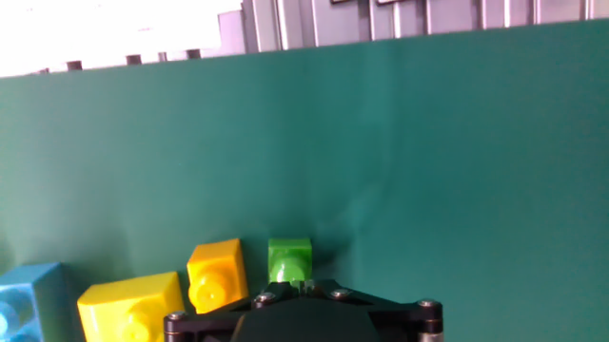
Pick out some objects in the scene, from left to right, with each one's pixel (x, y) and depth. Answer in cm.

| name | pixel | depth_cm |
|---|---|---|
| blue toy block | [35, 306] | 27.9 |
| yellow toy block | [133, 310] | 27.3 |
| yellow toy block | [216, 272] | 27.4 |
| green toy block | [288, 259] | 28.9 |

